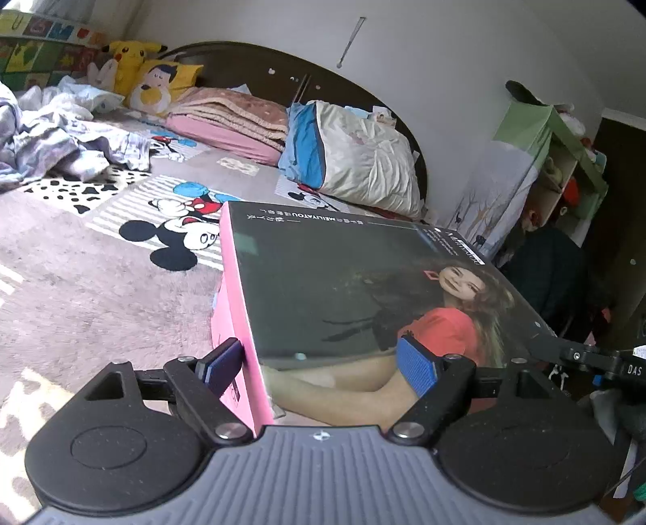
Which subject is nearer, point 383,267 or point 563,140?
point 383,267

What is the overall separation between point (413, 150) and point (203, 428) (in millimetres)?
1910

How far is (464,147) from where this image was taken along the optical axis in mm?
1751

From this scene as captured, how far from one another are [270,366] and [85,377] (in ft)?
0.665

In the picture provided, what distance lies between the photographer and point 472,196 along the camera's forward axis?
1762 mm

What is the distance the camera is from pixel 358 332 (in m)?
0.145

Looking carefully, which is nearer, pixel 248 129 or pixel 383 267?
pixel 383 267

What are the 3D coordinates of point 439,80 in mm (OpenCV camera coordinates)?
(751, -1187, 1527)

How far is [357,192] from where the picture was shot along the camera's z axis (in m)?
1.147

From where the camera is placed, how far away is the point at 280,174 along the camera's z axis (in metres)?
1.092

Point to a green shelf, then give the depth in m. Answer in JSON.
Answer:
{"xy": [557, 162], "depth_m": 1.488}

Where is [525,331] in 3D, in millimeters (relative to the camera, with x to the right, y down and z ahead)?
(169, 51, 204)

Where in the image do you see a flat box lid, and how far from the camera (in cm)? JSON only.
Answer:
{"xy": [363, 291], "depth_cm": 17.1}

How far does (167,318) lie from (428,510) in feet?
1.058

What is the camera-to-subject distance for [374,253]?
8.16 inches

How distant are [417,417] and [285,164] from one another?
1.148 m

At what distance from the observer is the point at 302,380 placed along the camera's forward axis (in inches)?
4.62

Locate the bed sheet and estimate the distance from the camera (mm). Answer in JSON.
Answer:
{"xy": [101, 291], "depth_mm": 277}

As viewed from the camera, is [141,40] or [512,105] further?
[512,105]

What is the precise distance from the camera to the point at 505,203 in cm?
153.7
